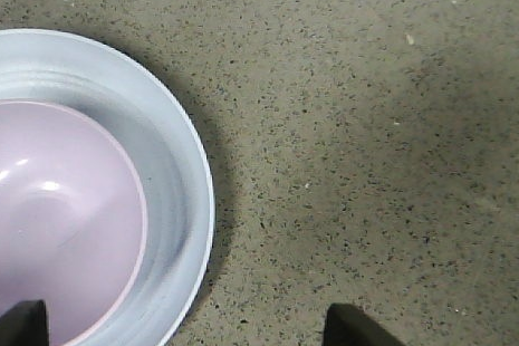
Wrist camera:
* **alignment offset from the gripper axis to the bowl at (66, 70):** 0.074 m to the left, 0.023 m up.
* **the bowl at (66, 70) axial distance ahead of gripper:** 0.252 m.
